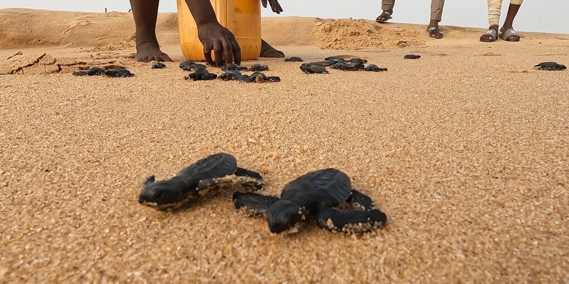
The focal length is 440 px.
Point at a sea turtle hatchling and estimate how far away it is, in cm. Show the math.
Pixel: (314, 204)
Edge pixels: (234, 201), (384, 214)
Size in the image = √((384 - 234)² + (214 - 201)²) = 151 px
True size ≈ 7.5 cm
Depth = focal length × true size / size in the image = 440 × 7.5 / 151 = 21.9 cm
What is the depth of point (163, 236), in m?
0.21
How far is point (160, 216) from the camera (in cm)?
22.2
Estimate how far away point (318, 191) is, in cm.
21.9
